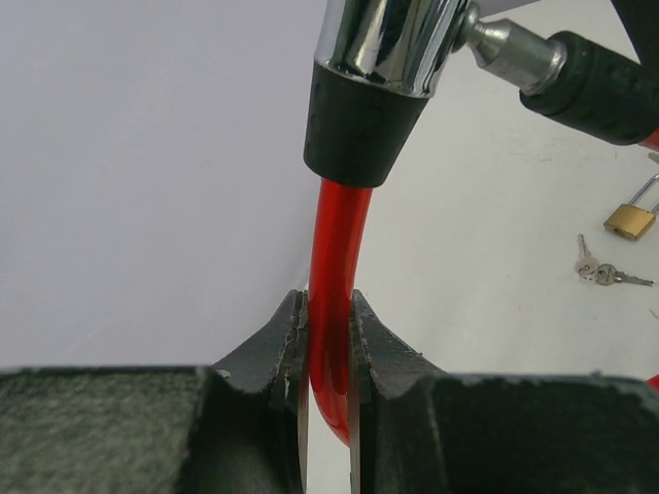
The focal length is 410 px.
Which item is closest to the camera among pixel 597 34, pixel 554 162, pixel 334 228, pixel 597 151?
pixel 334 228

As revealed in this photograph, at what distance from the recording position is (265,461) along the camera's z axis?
0.199 feet

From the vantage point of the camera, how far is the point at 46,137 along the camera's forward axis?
428mm

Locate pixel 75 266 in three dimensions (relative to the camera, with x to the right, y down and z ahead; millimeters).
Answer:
(-295, 17, 463)

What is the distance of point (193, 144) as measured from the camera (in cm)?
52.5

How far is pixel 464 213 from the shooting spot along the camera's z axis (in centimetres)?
50.1

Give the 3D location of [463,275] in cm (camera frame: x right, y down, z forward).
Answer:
(15.3, 2.8, 46.1)

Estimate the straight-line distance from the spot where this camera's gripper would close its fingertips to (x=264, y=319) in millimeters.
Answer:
504

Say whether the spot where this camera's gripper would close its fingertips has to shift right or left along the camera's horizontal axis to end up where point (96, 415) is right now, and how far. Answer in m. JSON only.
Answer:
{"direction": "left", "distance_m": 0.019}

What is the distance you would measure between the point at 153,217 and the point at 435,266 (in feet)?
1.17

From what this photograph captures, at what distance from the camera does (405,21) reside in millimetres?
72

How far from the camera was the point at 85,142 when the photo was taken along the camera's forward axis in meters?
0.45

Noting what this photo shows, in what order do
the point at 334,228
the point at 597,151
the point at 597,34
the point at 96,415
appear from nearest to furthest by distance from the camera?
the point at 96,415 → the point at 334,228 → the point at 597,151 → the point at 597,34

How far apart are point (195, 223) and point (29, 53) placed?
0.814 feet

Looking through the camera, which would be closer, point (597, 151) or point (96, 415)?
point (96, 415)

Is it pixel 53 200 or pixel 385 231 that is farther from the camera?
pixel 385 231

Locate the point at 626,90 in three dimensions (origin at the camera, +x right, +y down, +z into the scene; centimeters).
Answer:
(5.7, -3.1, 7.7)

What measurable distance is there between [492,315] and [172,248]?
398 millimetres

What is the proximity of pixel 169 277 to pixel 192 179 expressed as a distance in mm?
133

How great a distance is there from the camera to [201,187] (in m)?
0.54

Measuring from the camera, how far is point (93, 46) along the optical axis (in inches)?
17.36

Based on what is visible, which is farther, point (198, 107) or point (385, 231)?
point (385, 231)

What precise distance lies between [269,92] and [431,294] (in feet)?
1.20

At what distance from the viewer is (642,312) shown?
1.094 feet

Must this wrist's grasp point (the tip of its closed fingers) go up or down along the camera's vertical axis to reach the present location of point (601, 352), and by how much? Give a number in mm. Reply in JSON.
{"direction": "down", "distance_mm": 68}

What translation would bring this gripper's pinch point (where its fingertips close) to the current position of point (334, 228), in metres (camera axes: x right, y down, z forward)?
(0.001, -0.023, -0.050)

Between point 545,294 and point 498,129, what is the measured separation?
9.75 inches
